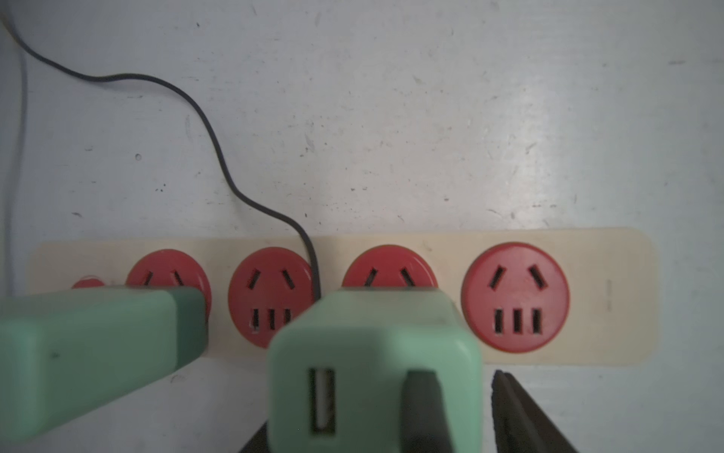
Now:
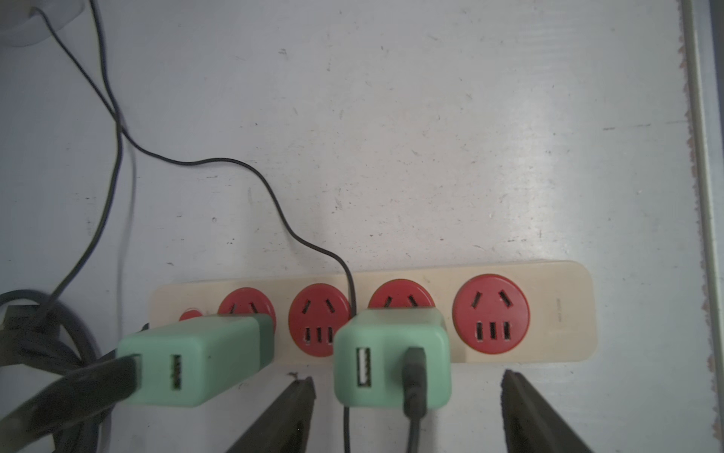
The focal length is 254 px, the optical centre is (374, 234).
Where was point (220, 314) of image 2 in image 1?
[128, 285]
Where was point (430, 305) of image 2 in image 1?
[431, 284]
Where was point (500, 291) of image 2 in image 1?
[531, 267]
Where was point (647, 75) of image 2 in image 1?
out of view
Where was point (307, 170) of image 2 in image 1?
[269, 95]
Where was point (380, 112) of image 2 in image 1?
[373, 20]
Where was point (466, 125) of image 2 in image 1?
[489, 46]
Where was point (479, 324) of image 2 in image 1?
[498, 311]
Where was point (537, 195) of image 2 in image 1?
[574, 147]
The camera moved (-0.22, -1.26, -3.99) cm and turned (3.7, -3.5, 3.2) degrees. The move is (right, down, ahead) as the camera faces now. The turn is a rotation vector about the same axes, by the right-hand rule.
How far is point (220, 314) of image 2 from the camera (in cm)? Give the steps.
Same point in image 1: (128, 285)
Lens distortion: small
Corrected for the turn = (128, 285) rotated by (-3.7, 3.5, -3.2) degrees = (156, 312)
Disparity in x = 156 - 220 = -64 px
Pixels from centre = 156 - 374 = -218 px
Depth = (focal length * move right - pixels from centre * move ahead) / disparity = (254 * (-0.22) - (-218) * (-3.99)) / (-64) = (-55.88 - 869.82) / (-64) = -925.7 / (-64) = 14.5 cm
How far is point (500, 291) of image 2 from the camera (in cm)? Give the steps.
Same point in image 1: (531, 267)
Lens distortion: small
Corrected for the turn = (531, 267) rotated by (-3.7, 3.5, -3.2) degrees = (557, 276)
Disparity in x = 557 - 500 = 57 px
Pixels from centre = 557 - 374 = 183 px
Depth = (focal length * move right - pixels from centre * move ahead) / disparity = (254 * (-0.22) - 183 * (-3.99)) / 57 = (-55.88 - (-730.17)) / 57 = 674.29 / 57 = 11.8 cm
